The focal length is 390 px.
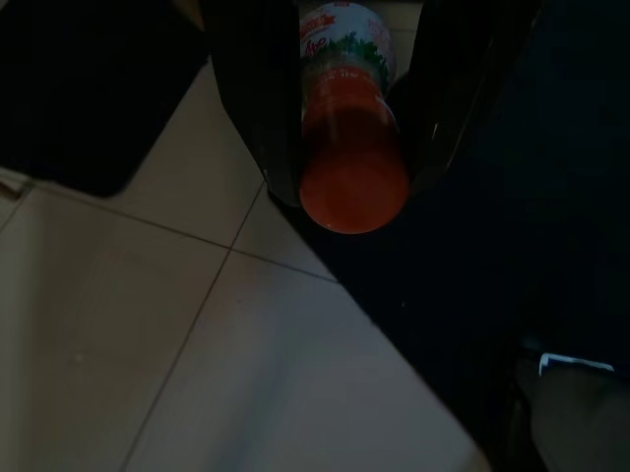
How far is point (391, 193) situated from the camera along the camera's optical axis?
0.264ft

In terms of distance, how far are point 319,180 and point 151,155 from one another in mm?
686

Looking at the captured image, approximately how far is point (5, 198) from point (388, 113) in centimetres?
88.2

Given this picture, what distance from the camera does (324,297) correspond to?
0.54m

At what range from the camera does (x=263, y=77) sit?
0.06 meters

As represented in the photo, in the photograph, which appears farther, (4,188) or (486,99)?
(4,188)

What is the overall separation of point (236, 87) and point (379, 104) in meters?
0.04

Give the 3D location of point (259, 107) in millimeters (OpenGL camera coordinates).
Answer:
(-9, 23, -66)

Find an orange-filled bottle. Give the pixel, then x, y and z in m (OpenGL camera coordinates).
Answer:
(352, 147), at (0.008, 0.019, -0.078)

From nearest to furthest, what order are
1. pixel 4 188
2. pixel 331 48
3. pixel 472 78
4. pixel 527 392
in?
pixel 472 78 < pixel 331 48 < pixel 527 392 < pixel 4 188

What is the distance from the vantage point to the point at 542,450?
340mm

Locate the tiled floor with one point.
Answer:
[197, 374]

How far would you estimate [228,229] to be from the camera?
59.9 centimetres

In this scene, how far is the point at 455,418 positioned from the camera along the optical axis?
464 millimetres

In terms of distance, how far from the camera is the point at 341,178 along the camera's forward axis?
0.08 metres

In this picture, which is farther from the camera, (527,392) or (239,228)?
(239,228)

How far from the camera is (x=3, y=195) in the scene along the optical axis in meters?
0.72

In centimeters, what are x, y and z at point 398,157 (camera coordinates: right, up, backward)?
(1.7, 1.8, -8.0)

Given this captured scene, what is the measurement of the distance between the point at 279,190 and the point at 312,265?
0.48 metres
